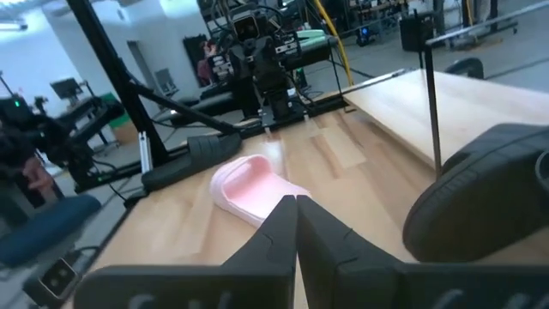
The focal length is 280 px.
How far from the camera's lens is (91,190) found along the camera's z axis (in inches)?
31.68

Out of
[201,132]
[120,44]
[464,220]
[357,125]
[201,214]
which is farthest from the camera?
[120,44]

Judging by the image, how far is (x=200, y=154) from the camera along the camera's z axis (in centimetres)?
64.5

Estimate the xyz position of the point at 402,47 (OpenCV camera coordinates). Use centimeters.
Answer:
(245.0, -208.7, 529.7)

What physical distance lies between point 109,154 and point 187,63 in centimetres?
277.3

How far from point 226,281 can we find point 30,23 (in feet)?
21.306

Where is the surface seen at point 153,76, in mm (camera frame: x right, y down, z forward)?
(-2820, -1872, 6496)

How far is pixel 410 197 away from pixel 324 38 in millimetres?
817

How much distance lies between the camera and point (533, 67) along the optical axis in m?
2.616

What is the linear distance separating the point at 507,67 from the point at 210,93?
321.3 centimetres

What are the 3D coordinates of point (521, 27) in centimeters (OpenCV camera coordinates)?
(342.9, -179.9, 383.9)

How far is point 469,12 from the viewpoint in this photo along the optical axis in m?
4.097

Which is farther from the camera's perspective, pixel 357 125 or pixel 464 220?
pixel 357 125

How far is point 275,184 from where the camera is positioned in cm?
43.1

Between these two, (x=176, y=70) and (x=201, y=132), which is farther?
(x=176, y=70)

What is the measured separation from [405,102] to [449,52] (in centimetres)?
443.3

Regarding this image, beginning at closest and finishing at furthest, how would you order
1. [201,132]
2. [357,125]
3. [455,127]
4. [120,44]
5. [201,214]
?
[455,127]
[201,214]
[357,125]
[201,132]
[120,44]

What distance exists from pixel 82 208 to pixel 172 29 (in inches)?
230.86

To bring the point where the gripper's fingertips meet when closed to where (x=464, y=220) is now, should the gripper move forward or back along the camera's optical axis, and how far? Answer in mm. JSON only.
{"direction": "forward", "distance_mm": 104}

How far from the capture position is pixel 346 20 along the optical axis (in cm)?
610.1

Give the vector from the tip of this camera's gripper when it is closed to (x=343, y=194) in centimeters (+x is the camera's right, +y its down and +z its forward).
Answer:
(8.7, 3.5, 28.7)

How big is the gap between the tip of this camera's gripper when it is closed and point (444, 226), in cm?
16.5

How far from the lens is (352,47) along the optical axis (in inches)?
265.25

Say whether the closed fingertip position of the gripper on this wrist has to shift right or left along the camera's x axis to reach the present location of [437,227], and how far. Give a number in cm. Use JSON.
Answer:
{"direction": "right", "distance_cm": 11.7}

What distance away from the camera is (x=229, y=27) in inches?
22.28

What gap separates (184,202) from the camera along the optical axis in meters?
0.534

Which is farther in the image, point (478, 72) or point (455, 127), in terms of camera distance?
point (478, 72)
